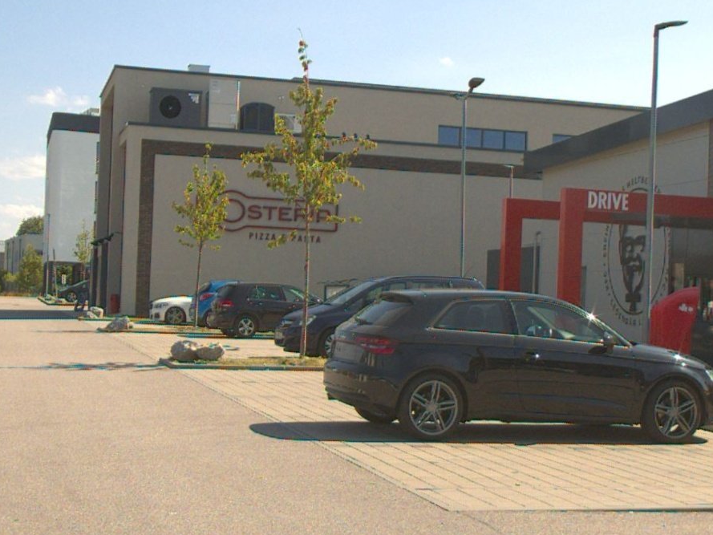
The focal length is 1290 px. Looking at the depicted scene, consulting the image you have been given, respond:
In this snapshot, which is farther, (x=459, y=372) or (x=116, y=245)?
(x=116, y=245)

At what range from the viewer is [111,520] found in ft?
26.8

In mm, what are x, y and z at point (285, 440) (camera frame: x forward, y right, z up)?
(12208, -679, -1559)

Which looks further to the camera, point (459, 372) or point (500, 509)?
point (459, 372)

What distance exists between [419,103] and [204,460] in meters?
44.8

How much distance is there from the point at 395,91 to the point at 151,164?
12465 millimetres

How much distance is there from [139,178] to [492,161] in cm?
1406

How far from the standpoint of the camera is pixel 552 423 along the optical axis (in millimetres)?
12919

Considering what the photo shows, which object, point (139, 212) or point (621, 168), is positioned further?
point (139, 212)

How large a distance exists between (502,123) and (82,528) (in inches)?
1944

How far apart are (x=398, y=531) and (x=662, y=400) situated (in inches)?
242

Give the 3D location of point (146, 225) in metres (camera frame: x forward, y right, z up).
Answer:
(48.24, -7.85, 1.49)

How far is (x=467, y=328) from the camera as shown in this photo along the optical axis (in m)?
14.1

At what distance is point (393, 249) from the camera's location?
167 ft

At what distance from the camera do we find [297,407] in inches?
622

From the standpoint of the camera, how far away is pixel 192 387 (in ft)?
59.7

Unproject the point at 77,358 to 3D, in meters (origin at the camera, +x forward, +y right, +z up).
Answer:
(24.79, -5.38, -1.67)

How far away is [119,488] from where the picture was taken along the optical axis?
931 centimetres

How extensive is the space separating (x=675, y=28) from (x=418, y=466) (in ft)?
47.8

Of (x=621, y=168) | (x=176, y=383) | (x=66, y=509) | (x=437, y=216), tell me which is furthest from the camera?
(x=437, y=216)

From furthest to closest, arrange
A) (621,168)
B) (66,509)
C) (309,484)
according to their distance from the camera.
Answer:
(621,168) → (309,484) → (66,509)

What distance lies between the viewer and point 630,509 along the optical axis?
8756 mm

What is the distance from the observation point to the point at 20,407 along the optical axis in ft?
49.6
